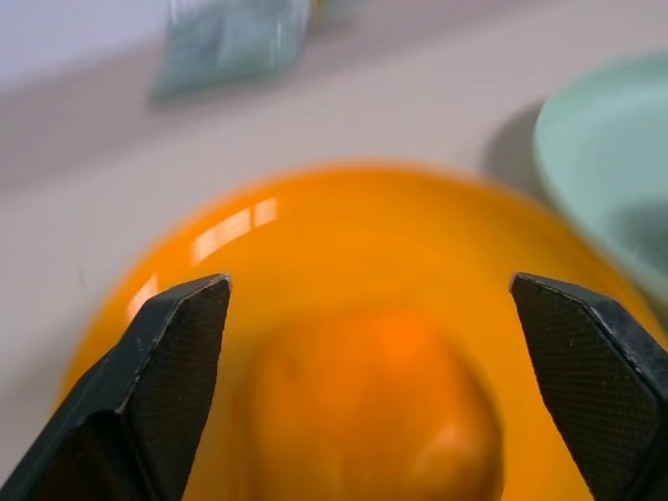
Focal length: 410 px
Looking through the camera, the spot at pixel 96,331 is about 15.5 centimeters away.
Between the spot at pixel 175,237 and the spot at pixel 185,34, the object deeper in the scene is the spot at pixel 185,34.
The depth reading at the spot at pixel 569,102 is 22.5 centimeters.
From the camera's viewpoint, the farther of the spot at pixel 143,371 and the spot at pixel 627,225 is the spot at pixel 627,225.
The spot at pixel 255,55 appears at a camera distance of 32.3 centimeters.
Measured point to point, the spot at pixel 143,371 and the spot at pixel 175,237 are 13.0 centimeters apart.
